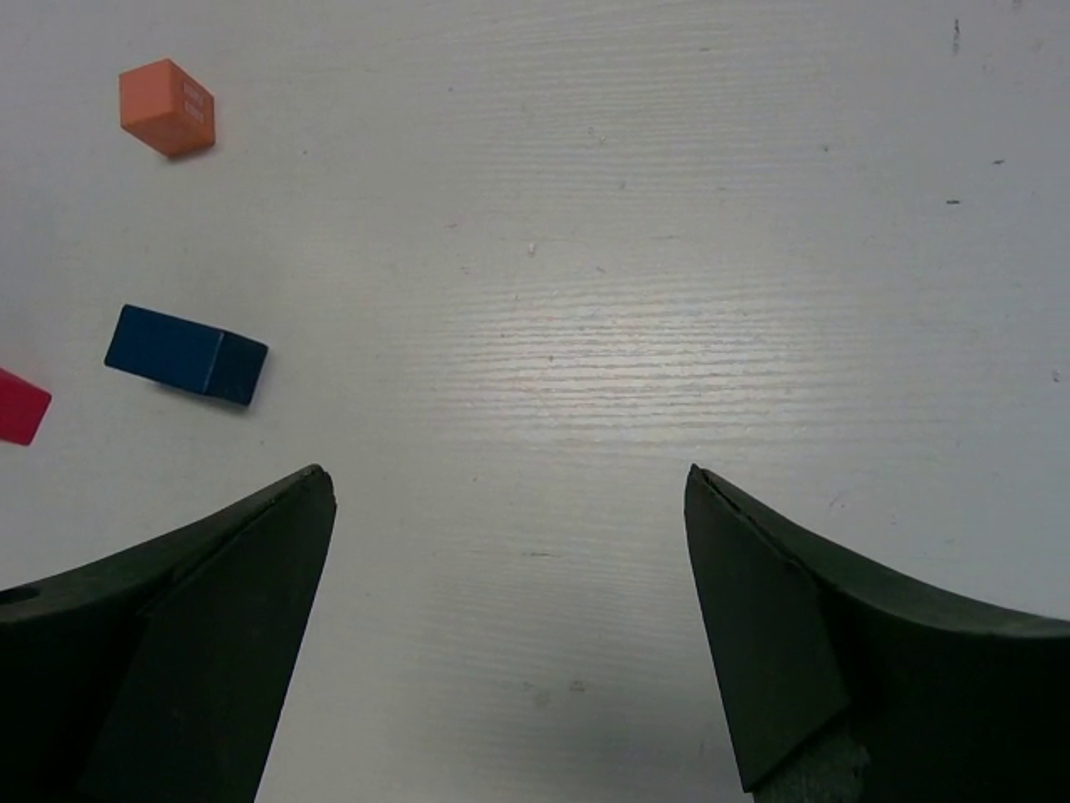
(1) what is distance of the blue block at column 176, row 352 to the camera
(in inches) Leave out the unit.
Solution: 11.2
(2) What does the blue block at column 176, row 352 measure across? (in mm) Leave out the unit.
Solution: 28
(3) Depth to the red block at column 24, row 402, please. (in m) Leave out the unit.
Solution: 0.329
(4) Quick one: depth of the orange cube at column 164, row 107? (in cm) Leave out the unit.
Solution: 30.6
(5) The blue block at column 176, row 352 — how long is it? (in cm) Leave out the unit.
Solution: 6.5
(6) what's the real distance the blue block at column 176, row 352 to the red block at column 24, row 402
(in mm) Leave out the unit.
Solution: 114
